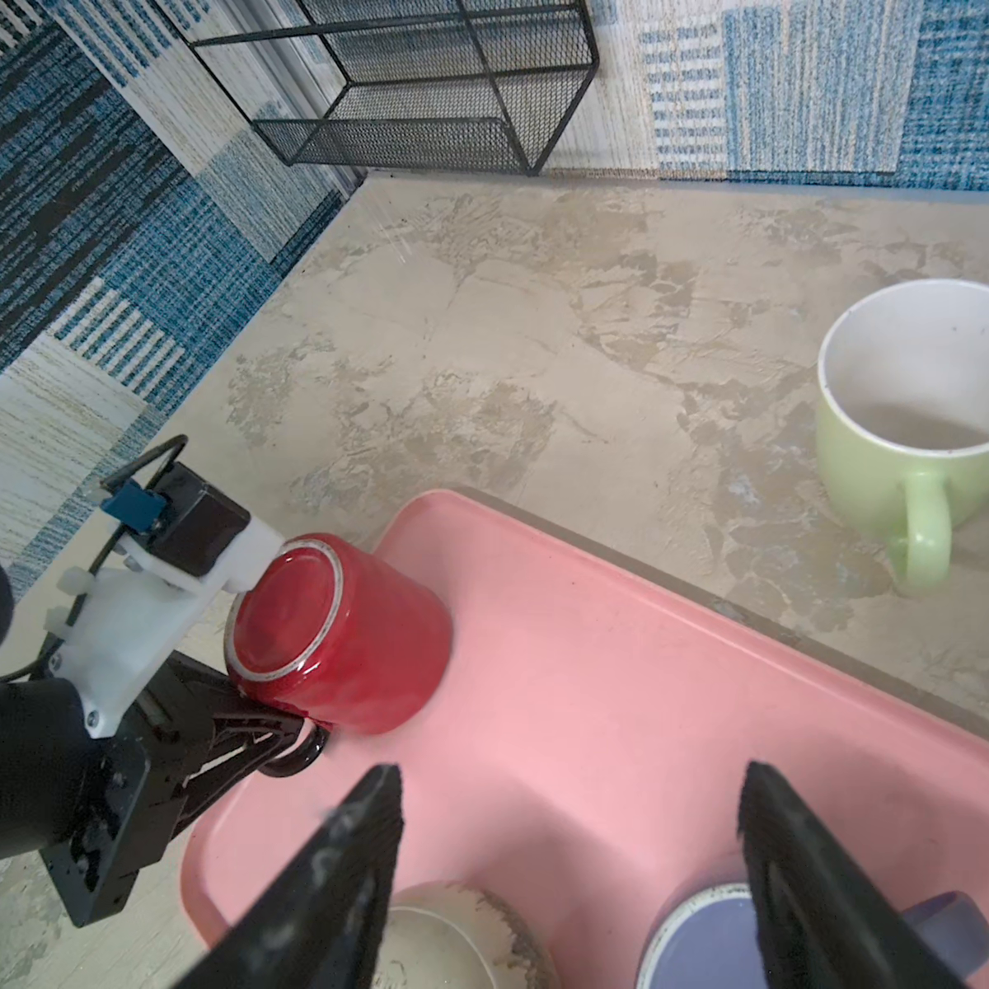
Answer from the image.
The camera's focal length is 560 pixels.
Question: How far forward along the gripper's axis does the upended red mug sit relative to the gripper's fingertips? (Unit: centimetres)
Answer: 14.9 cm

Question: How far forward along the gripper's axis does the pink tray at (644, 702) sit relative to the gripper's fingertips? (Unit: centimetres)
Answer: 15.0 cm

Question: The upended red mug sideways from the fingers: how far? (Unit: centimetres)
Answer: left: 10.3 cm

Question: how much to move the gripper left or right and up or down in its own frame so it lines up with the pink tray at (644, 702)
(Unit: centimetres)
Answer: right: 4.0 cm, down: 13.7 cm

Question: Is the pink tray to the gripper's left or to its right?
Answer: right

